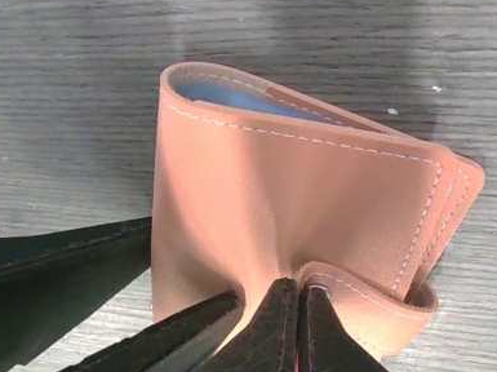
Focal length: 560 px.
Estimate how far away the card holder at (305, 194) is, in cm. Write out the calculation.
Physical size ~ 7.5 cm
Edge pixels: (154, 186), (450, 237)
Apparent size = sqrt((450 - 154)**2 + (237 - 186)**2) = 300 px
Depth = focal length * physical size / apparent size = 560 * 7.5 / 300 = 14.0 cm
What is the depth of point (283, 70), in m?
0.12
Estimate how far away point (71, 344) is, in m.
0.22
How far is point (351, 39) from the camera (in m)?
0.12
